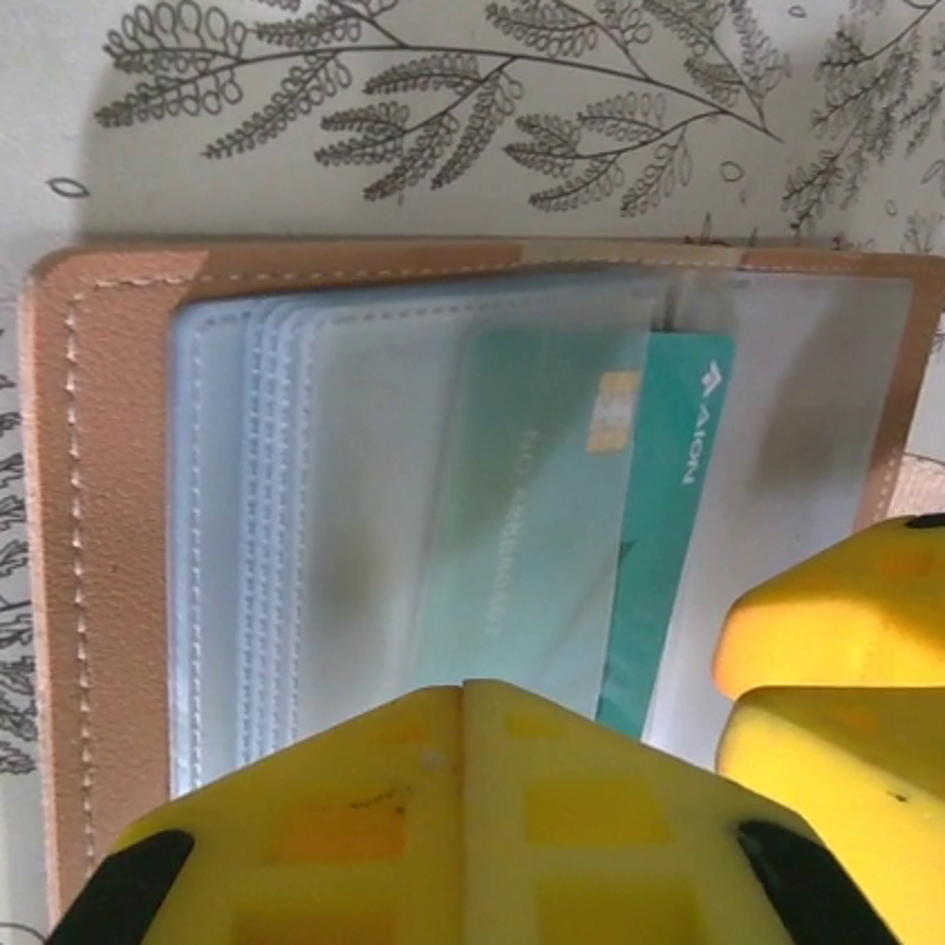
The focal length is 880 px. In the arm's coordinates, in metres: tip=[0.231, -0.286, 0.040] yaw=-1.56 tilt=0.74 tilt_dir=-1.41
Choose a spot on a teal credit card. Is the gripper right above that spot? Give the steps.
Teal credit card: pixel (688, 363)
Spot straight below the gripper: (390, 673)
Offset right in the image ~ 0.054 m
Offset up in the image ~ 0.026 m
Image right, in the arm's axes = (cos(yaw), sin(yaw)) = (cos(-1.56), sin(-1.56)) = (0.011, -1.000)
Image up, in the arm's axes = (-sin(yaw), cos(yaw)) = (1.000, 0.011)
Move = offset right * image right + offset up * image up = 0.054 * (0.011, -1.000) + 0.026 * (1.000, 0.011) = (0.027, -0.054) m
Target = tip + move = (0.231, -0.286) + (0.027, -0.054) = (0.258, -0.340) m
Distance to move = sqrt(0.027**2 + (-0.054)**2) = 0.060 m
Lined up (within 0.02 m)? 0.060 >= 0.02, so no
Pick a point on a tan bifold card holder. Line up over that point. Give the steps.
Tan bifold card holder: pixel (831, 330)
Spot straight below the gripper: (390, 673)
Offset right in the image ~ 0.096 m
Offset up in the image ~ 0.024 m
Image right, in the arm's axes = (cos(yaw), sin(yaw)) = (cos(-1.56), sin(-1.56)) = (0.011, -1.000)
Image up, in the arm's axes = (-sin(yaw), cos(yaw)) = (1.000, 0.011)
Move = offset right * image right + offset up * image up = 0.096 * (0.011, -1.000) + 0.024 * (1.000, 0.011) = (0.025, -0.096) m
Target = tip + move = (0.231, -0.286) + (0.025, -0.096) = (0.256, -0.382) m
Distance to move = sqrt(0.025**2 + (-0.096)**2) = 0.099 m
Lined up already (within 0.02 m)? 0.099 >= 0.02, so no
